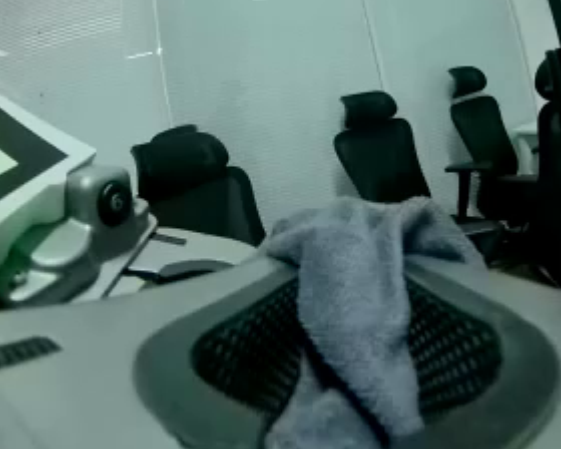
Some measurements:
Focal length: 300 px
Operator: Which of these is closer to the viewer: the spot at pixel x=449, y=307 or the spot at pixel x=477, y=151?
Robot: the spot at pixel x=449, y=307
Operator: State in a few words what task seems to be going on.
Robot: Possibly handling or putting away a towel
Operator: Looking at this photo, what's the depth of the spot at pixel x=217, y=61?
Robot: around 1373 mm
Operator: Depth estimate for the spot at pixel x=81, y=193, please.
Robot: around 110 mm
Operator: From this vantage point, how far off is the cloth at x=355, y=303?
Robot: around 90 mm
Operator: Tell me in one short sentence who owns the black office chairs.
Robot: The photo can't show who owns the black office chairs.
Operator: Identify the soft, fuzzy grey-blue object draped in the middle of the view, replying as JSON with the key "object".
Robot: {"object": "towel"}
